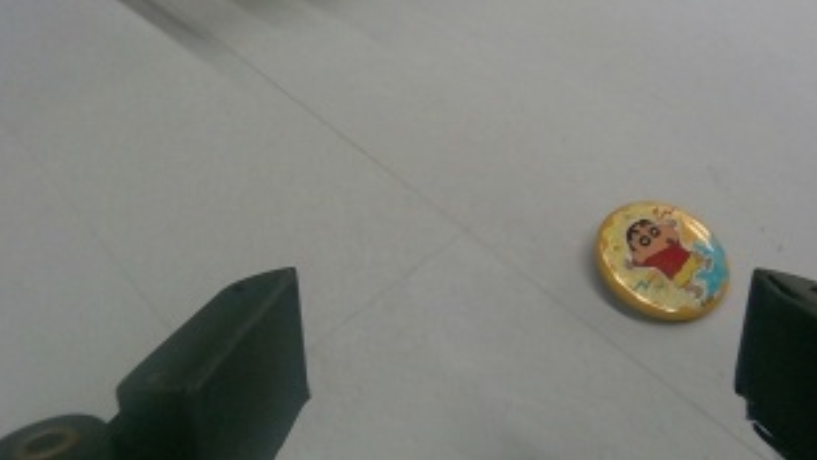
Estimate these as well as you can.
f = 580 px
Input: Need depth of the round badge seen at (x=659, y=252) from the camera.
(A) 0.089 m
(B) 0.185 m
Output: B
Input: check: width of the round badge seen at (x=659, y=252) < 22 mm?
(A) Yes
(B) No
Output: B
